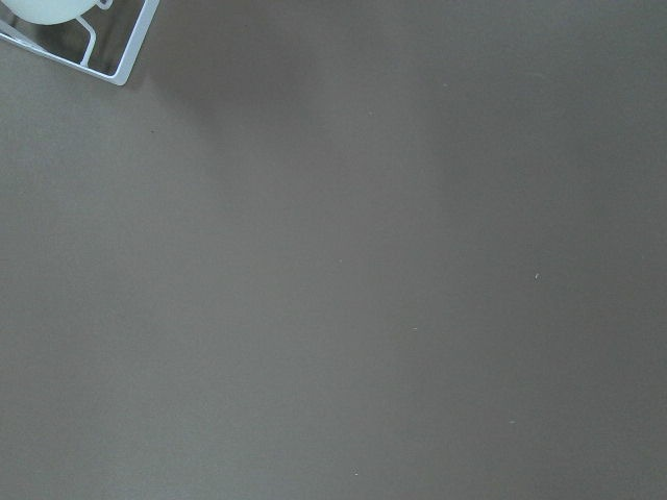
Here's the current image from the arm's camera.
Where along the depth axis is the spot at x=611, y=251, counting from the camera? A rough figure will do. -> Approx. 33 centimetres.
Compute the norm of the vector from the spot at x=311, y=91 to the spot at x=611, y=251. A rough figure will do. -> Approx. 23 centimetres.
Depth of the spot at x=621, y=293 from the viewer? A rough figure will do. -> Approx. 33 centimetres.
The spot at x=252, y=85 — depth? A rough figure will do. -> Approx. 34 centimetres.
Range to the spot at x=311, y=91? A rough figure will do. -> Approx. 34 centimetres.
